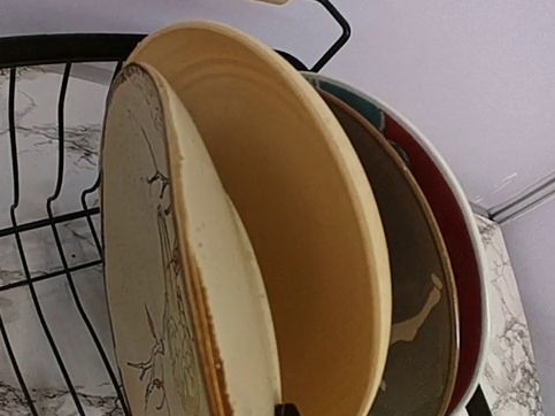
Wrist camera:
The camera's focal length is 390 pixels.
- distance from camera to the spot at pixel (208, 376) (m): 0.063
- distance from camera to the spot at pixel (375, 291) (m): 0.095
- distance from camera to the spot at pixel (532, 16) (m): 0.327
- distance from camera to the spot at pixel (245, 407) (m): 0.065
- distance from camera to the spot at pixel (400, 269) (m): 0.125
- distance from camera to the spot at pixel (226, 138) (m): 0.133
